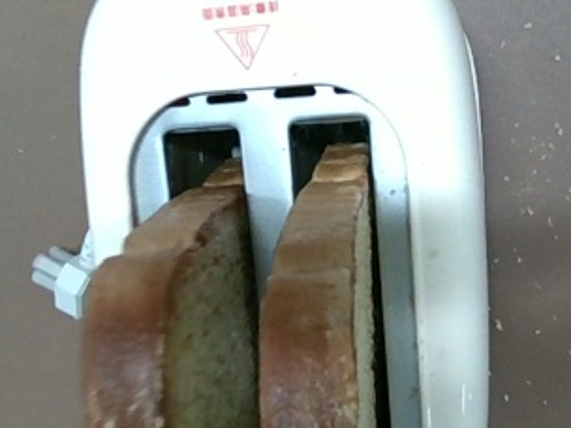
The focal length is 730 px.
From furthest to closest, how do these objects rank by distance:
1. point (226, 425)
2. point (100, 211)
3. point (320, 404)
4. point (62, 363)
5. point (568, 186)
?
point (62, 363)
point (568, 186)
point (100, 211)
point (226, 425)
point (320, 404)

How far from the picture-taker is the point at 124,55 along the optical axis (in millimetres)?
231

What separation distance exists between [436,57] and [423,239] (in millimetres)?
55

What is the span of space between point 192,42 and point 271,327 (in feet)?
0.371

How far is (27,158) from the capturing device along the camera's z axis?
0.428 meters

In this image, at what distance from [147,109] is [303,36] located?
55mm

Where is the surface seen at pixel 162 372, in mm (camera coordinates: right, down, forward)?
(-28, 37, 172)

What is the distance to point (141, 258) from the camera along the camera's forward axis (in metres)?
0.187

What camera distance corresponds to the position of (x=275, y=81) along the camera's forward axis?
0.737 feet

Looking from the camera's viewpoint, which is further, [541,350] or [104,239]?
[541,350]

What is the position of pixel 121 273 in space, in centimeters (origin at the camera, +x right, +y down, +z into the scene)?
(-3.9, 1.4, 18.0)

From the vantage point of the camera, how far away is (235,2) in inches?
8.71

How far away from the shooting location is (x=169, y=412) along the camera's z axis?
173 millimetres

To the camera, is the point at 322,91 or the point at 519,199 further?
the point at 519,199

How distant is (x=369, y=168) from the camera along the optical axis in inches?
8.96

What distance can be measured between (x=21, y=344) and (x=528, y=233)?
0.300 metres

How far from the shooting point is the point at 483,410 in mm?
236
